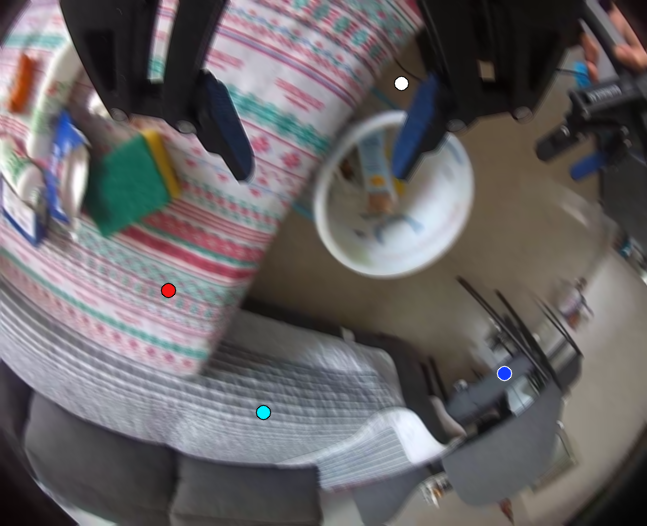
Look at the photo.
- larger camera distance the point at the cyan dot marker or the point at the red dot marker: The point at the cyan dot marker.
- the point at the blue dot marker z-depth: 55 cm.
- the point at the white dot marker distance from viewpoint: 45 cm.
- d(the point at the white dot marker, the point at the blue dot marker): 87 cm.
